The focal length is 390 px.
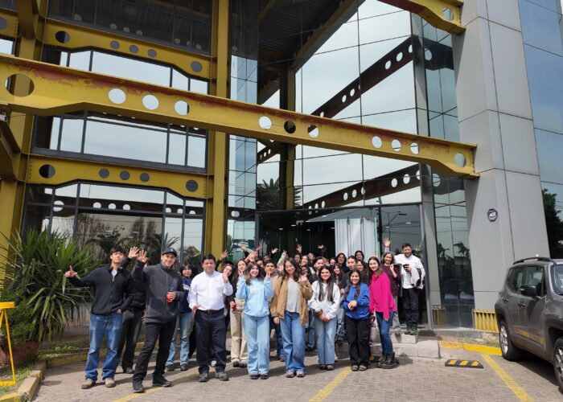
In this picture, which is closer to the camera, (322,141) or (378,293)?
(378,293)

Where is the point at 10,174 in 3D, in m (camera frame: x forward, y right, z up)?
(10.91, -7.53, 0.75)

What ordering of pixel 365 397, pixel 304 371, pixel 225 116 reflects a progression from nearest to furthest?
pixel 365 397 → pixel 304 371 → pixel 225 116

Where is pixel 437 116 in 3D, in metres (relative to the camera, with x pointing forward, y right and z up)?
(12.29, 4.90, 2.66)

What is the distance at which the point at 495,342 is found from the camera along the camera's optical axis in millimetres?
8844

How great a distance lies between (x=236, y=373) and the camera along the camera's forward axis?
6.38 metres

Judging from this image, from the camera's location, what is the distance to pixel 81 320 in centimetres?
782

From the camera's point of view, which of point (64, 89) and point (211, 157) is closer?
point (64, 89)

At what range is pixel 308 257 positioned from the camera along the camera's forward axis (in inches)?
361

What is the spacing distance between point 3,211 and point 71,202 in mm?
1784

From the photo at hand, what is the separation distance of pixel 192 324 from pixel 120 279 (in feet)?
5.45

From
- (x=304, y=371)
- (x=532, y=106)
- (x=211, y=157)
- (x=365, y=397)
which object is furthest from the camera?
(x=211, y=157)

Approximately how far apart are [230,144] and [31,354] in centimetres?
1017

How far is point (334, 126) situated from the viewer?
9.41 metres

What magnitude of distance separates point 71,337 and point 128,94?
19.2ft

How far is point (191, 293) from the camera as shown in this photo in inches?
240

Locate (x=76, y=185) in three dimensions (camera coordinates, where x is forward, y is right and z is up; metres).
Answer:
(12.41, -6.48, 0.50)

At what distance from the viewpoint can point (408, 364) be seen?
22.8ft

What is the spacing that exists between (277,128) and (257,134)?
0.49 meters

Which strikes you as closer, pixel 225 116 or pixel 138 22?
pixel 225 116

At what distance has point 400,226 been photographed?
1198 centimetres

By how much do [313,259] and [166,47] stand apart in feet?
32.1

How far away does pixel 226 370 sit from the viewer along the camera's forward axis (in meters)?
6.61
